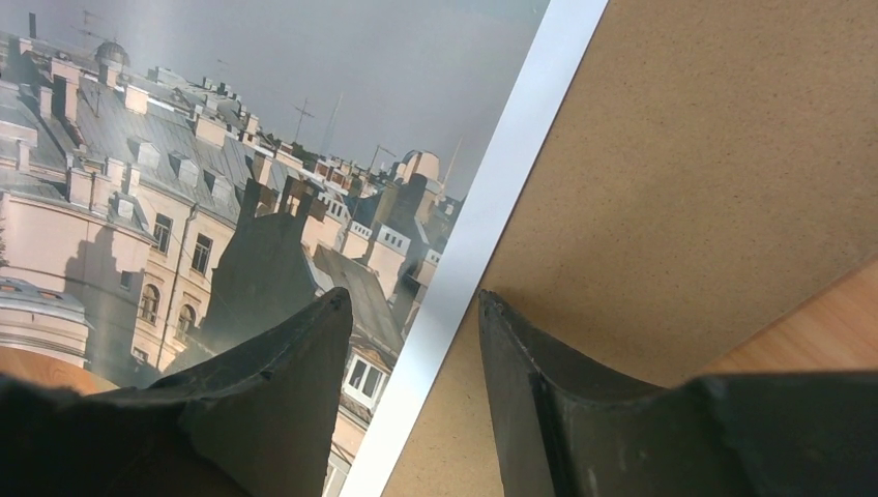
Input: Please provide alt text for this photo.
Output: Two dark gripper fingers are positioned over the white border of a rooftop picture beside a plain brown board.
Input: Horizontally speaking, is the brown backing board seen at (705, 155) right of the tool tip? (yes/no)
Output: Yes
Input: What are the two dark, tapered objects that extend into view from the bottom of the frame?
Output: Gripper fingers
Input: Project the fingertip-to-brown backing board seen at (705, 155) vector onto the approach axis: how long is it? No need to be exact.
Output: About 11 mm
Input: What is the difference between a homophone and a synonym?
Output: A homophone sounds the same as another word but differs in meaning, whereas a synonym has the same or nearly the same meaning as another word.
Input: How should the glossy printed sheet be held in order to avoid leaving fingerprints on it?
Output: By its edges
